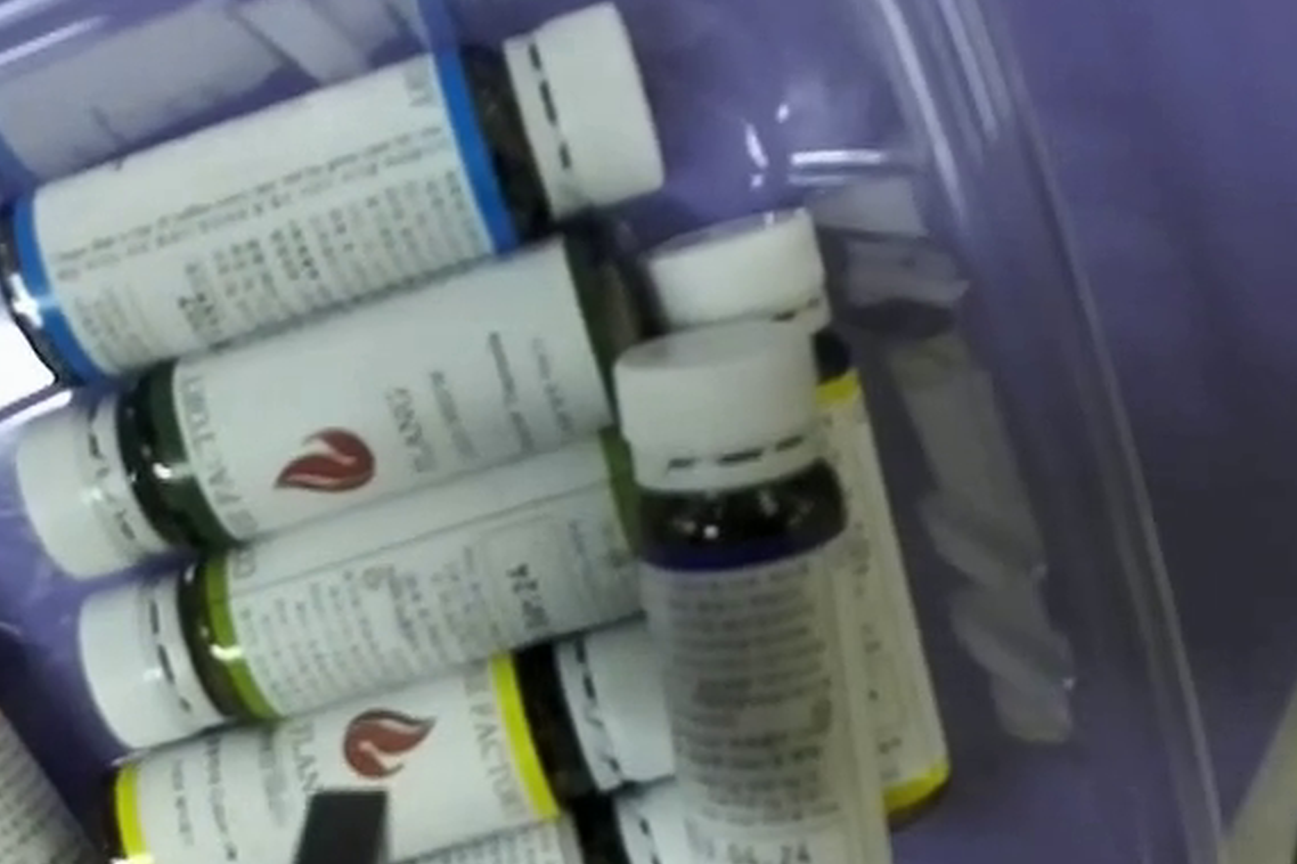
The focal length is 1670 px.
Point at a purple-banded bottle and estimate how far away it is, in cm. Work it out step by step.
Position in the image: (767, 712)
Edge pixels: (659, 671), (865, 643)
Apparent size = √((865 − 659)² + (671 − 643)²) = 208 px
Real size ≈ 2.4 cm
Distance from the camera = focal length × real size ÷ apparent size = 1670 × 2.4 ÷ 208 = 19.3 cm
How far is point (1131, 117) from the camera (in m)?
0.211
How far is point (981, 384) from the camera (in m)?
0.222
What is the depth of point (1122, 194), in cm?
21.4
